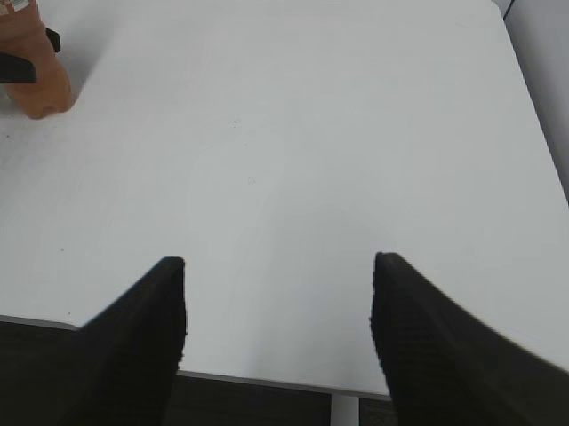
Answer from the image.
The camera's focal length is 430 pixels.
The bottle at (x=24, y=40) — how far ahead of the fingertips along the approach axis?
333 millimetres
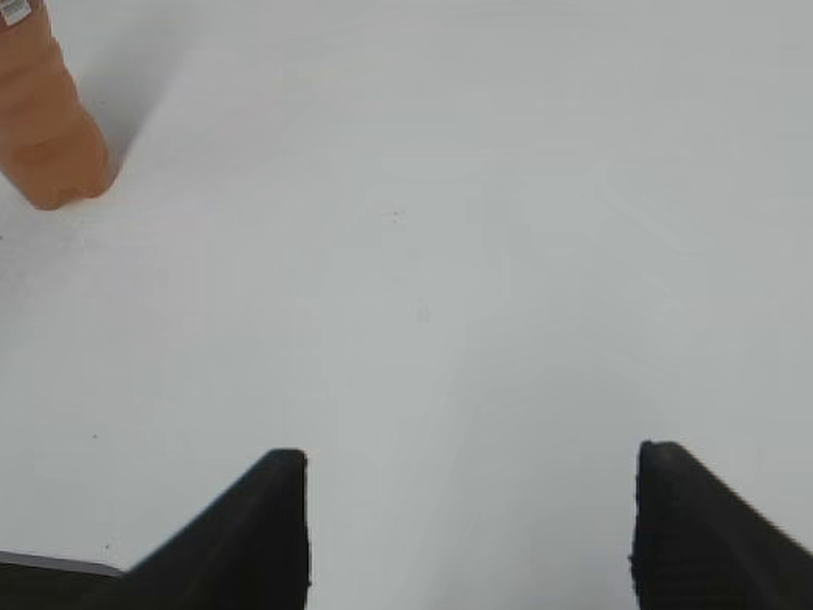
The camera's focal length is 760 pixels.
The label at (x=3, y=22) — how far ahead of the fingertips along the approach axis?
318 millimetres
